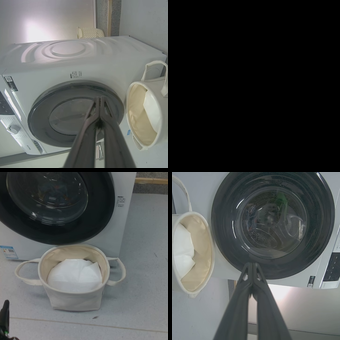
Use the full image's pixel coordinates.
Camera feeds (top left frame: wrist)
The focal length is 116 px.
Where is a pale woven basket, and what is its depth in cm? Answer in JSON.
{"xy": [90, 32], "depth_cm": 104.5}
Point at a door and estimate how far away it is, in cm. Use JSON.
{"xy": [75, 116], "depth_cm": 63.4}
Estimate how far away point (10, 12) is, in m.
1.009
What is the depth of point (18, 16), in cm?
103.9
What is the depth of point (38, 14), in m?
1.074
